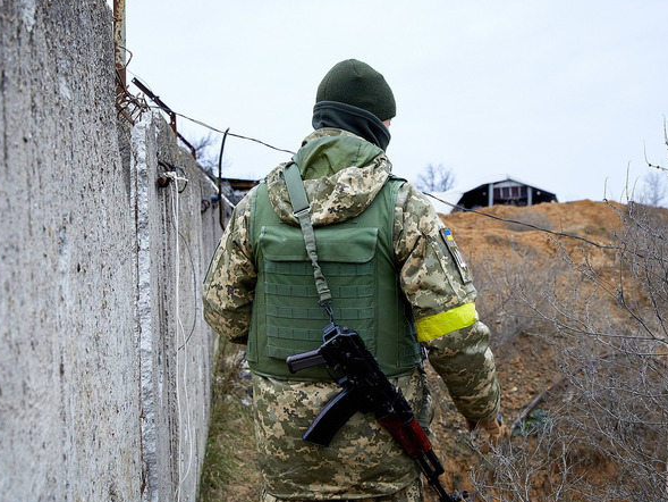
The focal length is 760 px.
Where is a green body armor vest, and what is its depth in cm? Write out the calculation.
Pixel: (345, 278)
Edges: (259, 269), (411, 312)
Size in pixels = √((411 - 259)² + (312 - 269)²) = 158 px
Real size ≈ 36.6 cm
Distance from the camera = focal length × real size / size in pixels = 760 × 36.6 / 158 = 176.1 cm
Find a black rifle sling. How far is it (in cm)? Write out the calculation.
Pixel: (306, 231)
Edges: (289, 162), (331, 321)
Size in pixels = √((331 - 289)² + (321 - 162)²) = 164 px
Real size ≈ 37.5 cm
Distance from the camera = focal length × real size / size in pixels = 760 × 37.5 / 164 = 173.8 cm
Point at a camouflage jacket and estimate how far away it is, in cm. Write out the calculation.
Pixel: (421, 289)
Edges: (353, 135), (356, 496)
Size in pixels = √((356 - 353)² + (496 - 135)²) = 361 px
Real size ≈ 84.3 cm
Distance from the camera = focal length × real size / size in pixels = 760 × 84.3 / 361 = 177.5 cm
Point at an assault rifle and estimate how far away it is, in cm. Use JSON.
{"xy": [372, 400], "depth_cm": 173.8}
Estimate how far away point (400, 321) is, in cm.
179.8
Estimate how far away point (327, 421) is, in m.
1.729
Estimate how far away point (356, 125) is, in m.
1.918
